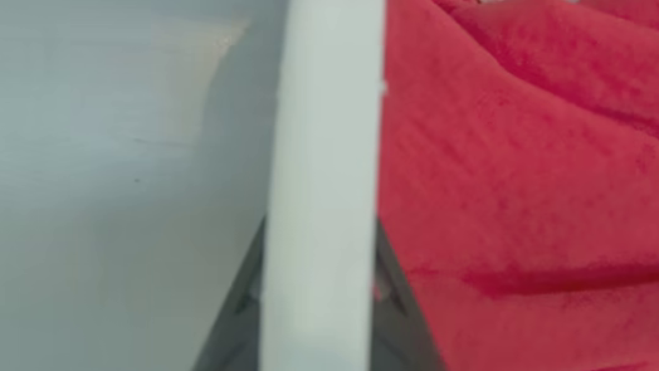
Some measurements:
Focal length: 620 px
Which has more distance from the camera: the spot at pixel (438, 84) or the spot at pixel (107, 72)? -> The spot at pixel (107, 72).
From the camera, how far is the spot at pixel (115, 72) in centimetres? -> Around 20.4 centimeters.
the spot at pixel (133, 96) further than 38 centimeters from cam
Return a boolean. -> False
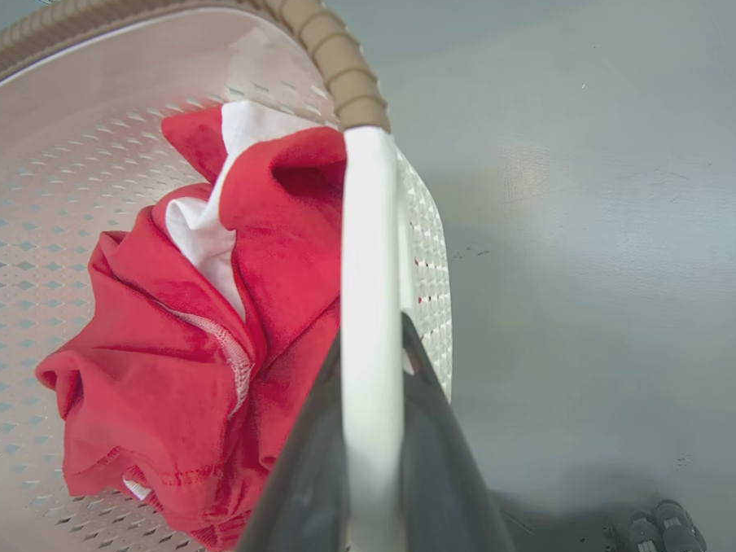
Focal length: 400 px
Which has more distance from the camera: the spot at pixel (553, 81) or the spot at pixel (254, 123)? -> The spot at pixel (553, 81).
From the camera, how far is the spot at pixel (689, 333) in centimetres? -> Around 28.2 centimeters.
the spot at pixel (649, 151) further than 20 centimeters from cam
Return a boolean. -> True
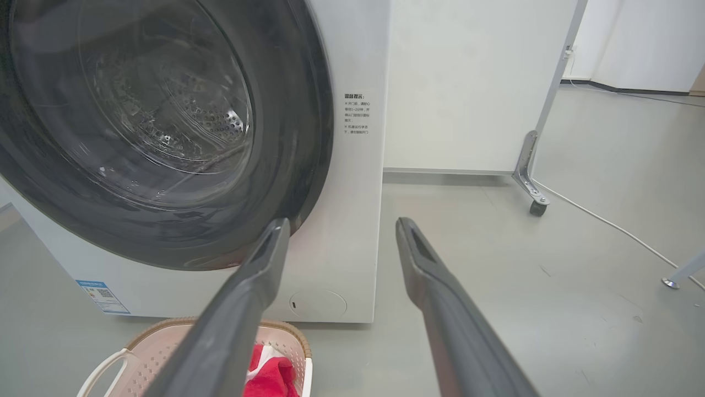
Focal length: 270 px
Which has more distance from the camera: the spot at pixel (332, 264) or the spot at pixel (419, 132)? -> The spot at pixel (419, 132).
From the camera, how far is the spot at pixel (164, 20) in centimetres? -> Around 29.9 centimeters.
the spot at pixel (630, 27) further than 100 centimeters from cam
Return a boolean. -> True
